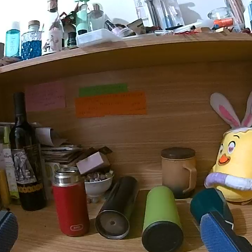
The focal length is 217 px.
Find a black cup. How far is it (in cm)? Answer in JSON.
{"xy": [118, 208], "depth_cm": 38.4}
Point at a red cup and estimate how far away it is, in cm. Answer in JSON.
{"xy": [70, 200], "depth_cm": 37.7}
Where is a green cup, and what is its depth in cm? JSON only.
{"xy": [161, 219], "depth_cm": 31.0}
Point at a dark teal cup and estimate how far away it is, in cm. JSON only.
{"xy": [208, 200], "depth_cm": 35.7}
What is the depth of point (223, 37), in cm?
30.1
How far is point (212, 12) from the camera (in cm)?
36.9
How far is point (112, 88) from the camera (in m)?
0.590
